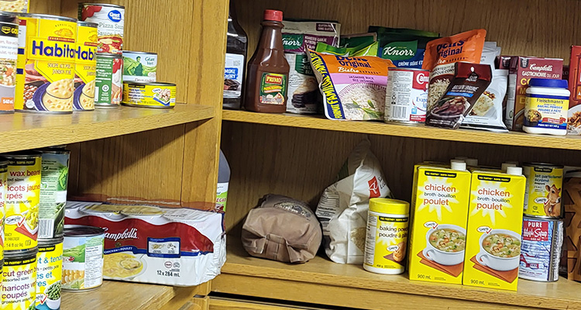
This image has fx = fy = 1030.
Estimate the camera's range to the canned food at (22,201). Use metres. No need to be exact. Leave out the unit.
1.22
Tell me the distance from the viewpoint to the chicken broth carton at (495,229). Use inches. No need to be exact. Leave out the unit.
67
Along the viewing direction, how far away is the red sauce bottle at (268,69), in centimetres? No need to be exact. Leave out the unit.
172
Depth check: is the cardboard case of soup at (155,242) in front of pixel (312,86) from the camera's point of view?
Yes
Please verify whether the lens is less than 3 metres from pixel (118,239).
Yes
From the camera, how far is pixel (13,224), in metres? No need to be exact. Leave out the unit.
1.22
